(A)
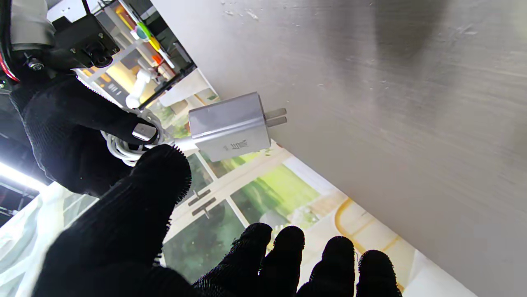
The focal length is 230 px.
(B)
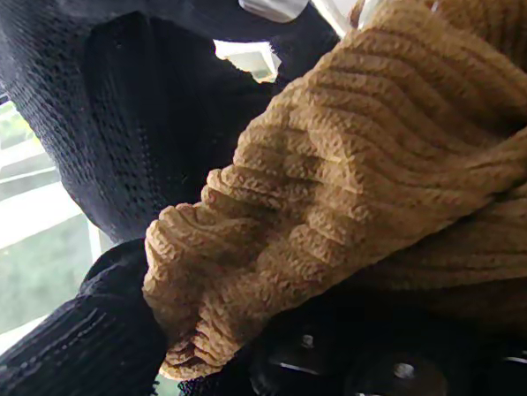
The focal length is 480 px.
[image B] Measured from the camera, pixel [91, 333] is 93 mm away.
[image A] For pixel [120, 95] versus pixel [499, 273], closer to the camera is pixel [499, 273].
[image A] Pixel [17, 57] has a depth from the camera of 181 mm.
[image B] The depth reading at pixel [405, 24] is 89 mm.
